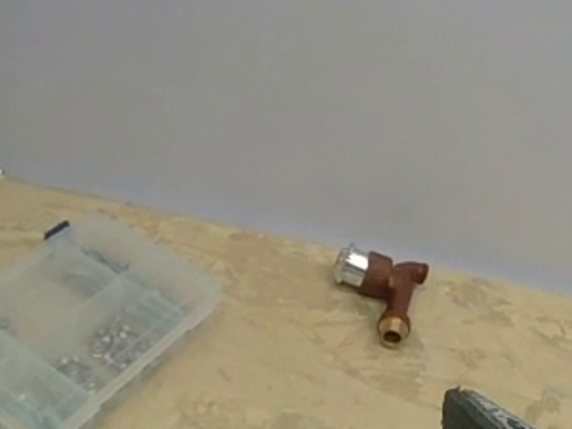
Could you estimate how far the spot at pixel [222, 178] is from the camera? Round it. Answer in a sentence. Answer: The camera is 77 cm from the spot at pixel [222, 178].
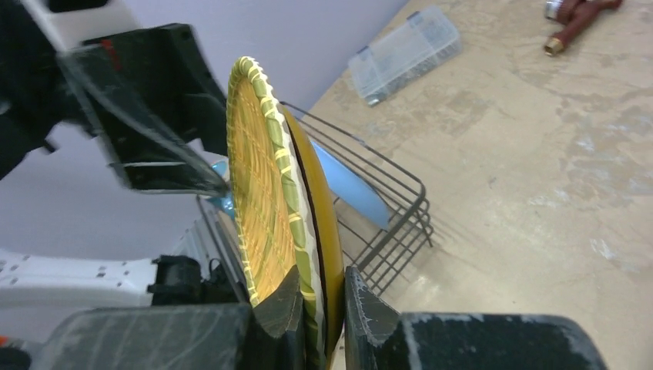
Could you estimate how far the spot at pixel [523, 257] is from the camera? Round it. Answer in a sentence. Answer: The camera is 37 cm from the spot at pixel [523, 257].
